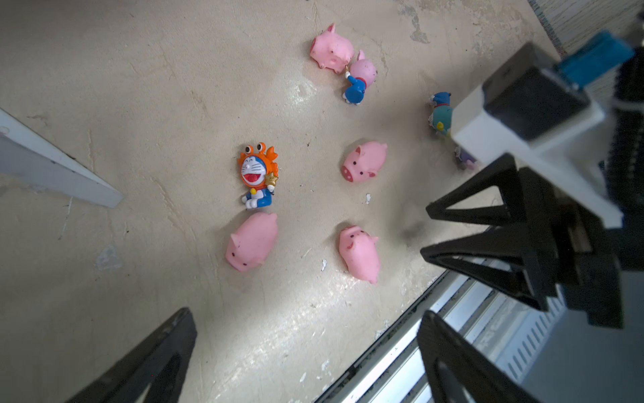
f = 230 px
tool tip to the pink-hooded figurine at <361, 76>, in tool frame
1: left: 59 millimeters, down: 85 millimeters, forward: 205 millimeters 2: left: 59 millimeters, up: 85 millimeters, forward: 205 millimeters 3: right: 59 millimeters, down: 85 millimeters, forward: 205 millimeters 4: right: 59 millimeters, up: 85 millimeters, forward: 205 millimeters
4
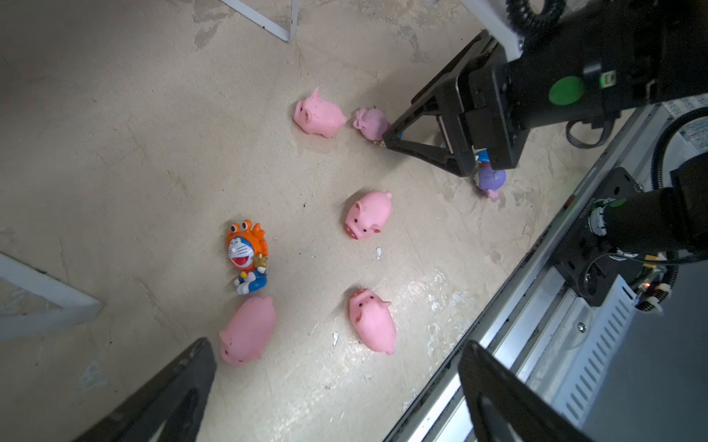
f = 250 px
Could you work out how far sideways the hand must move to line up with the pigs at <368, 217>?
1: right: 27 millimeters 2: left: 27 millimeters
1
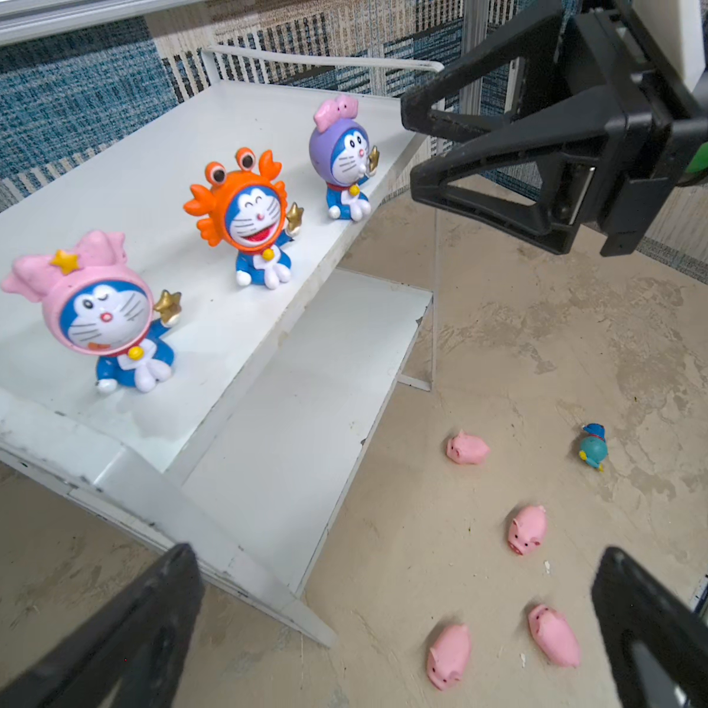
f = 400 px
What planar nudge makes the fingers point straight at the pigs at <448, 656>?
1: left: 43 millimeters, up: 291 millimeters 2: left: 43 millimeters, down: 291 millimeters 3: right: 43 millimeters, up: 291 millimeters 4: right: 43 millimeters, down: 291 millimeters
4
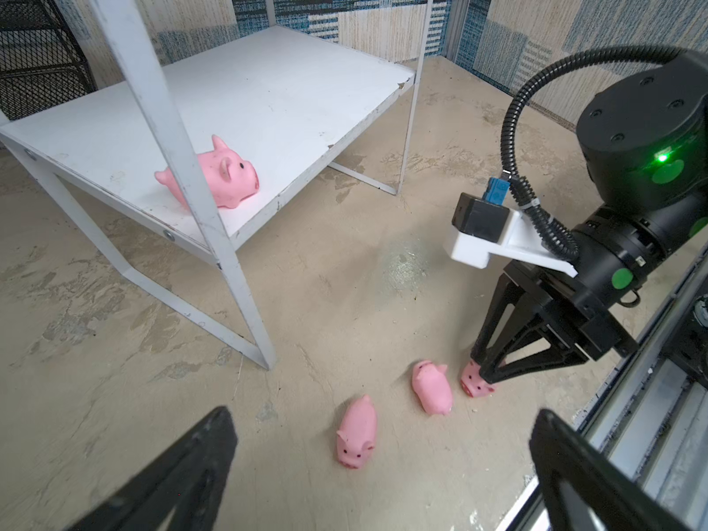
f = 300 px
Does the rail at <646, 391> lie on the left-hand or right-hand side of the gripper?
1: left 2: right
2
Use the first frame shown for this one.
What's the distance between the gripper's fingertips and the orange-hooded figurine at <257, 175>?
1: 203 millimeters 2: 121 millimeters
2
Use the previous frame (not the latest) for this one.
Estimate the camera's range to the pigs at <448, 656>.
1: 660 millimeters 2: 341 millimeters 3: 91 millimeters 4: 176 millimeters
2
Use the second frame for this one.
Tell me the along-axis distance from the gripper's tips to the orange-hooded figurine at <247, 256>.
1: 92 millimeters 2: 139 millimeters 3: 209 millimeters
1
